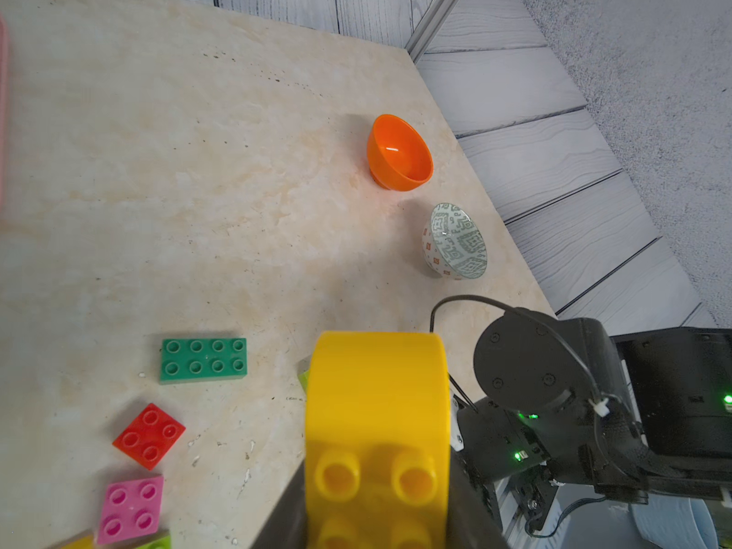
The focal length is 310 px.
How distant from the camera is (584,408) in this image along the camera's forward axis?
155mm

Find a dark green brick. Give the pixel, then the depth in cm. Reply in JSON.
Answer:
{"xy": [204, 360], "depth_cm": 24.6}

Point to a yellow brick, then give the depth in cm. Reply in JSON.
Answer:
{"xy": [375, 427], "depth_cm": 6.6}

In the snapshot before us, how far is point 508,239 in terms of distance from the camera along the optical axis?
0.648 m

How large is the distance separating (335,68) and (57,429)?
54.1cm

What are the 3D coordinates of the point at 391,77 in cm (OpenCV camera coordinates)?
(5.1, -35.6, 61.4)

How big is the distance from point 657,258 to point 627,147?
0.196 m

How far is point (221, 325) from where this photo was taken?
11.02 inches

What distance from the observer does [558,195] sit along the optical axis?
622 millimetres

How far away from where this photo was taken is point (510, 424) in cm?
21.7

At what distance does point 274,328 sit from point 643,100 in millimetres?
675

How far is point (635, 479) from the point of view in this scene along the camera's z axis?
0.577 ft

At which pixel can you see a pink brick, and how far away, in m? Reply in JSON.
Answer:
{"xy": [131, 508], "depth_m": 0.194}

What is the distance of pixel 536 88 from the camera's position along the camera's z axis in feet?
1.969

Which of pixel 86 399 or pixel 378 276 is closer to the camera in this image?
pixel 86 399

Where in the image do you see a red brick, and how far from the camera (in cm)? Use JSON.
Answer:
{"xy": [148, 436], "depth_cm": 21.3}

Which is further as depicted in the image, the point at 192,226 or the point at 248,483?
the point at 192,226

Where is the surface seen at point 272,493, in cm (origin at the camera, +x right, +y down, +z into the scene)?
(-7.9, 17.4, 25.2)

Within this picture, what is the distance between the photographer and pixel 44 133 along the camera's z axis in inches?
10.31

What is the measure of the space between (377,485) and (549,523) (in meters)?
0.499

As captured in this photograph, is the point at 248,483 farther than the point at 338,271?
No
